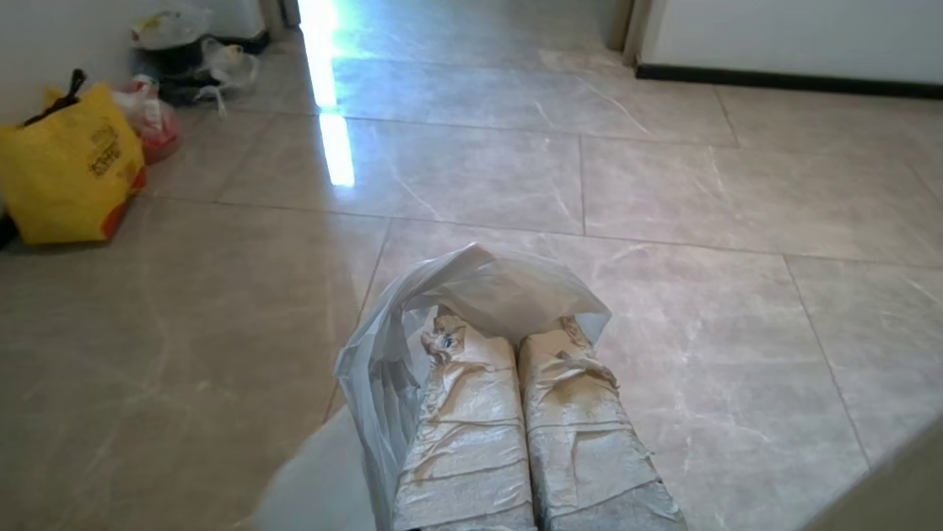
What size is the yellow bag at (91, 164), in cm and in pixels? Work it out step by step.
True span ≈ 27.9 cm
Opposite edges: (5, 198), (141, 146)
Span in the image = √((141 - 5)² + (198 - 146)²) = 146 px
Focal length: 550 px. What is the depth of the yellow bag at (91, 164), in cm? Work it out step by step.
Depth = focal length · true span / span in the image = 550 · 27.9 / 146 = 105.1 cm
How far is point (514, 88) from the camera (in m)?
1.615
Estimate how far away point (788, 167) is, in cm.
135.1
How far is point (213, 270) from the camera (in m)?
1.078
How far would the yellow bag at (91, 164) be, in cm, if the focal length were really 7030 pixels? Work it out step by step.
Depth = focal length · true span / span in the image = 7030 · 27.9 / 146 = 1343.4 cm
